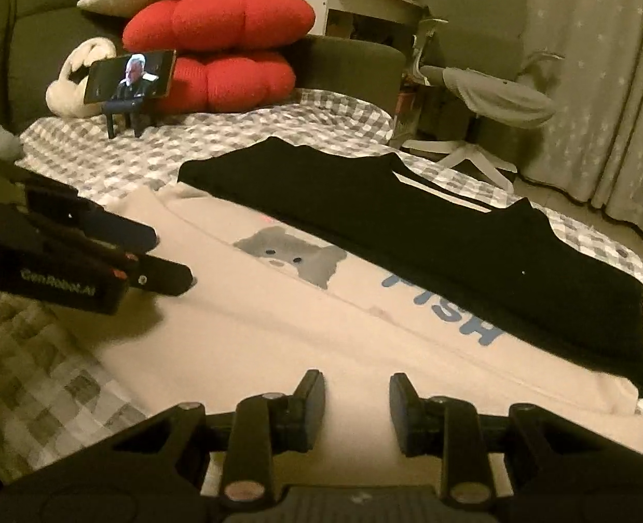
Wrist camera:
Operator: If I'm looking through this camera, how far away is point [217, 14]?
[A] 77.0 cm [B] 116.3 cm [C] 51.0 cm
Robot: [C] 51.0 cm
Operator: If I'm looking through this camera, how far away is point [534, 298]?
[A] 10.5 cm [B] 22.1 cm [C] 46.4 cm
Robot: [B] 22.1 cm
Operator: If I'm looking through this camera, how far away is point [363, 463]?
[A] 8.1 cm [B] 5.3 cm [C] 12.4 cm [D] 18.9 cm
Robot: [C] 12.4 cm
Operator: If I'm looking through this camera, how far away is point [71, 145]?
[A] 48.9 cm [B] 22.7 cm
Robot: [A] 48.9 cm
